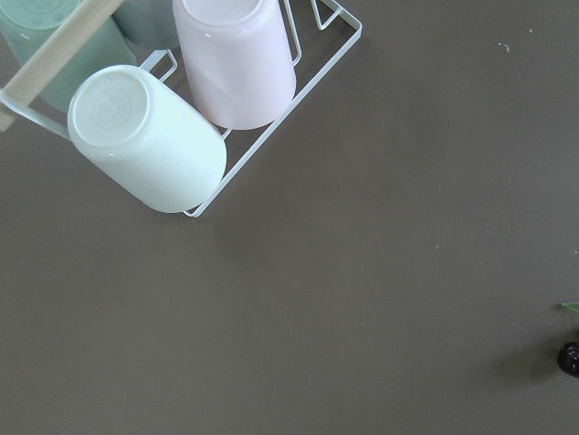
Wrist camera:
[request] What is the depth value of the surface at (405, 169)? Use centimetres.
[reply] 36.9 cm from the camera.
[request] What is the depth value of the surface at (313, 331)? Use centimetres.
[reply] 36.3 cm from the camera.
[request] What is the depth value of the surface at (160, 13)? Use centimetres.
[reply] 27.7 cm from the camera.
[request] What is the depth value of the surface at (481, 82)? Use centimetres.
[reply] 37.1 cm from the camera.
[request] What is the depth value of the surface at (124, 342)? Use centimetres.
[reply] 37.5 cm from the camera.
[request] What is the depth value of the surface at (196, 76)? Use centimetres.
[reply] 25.7 cm from the camera.
